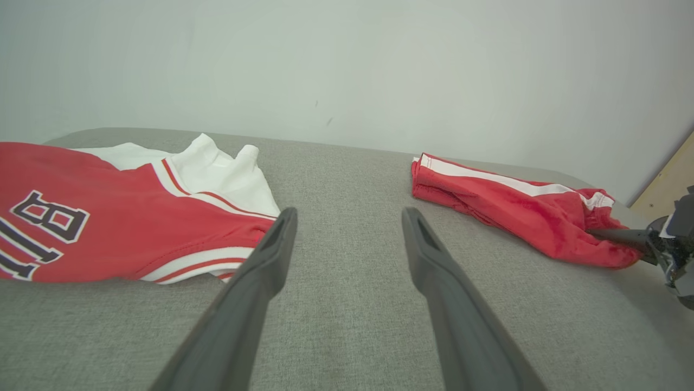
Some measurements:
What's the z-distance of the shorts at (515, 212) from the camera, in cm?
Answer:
31
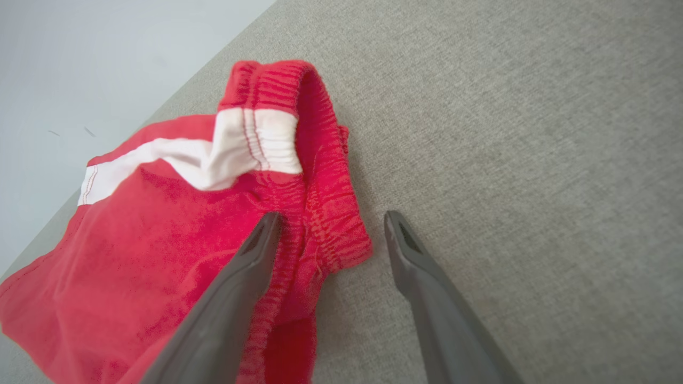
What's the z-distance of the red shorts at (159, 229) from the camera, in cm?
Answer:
14
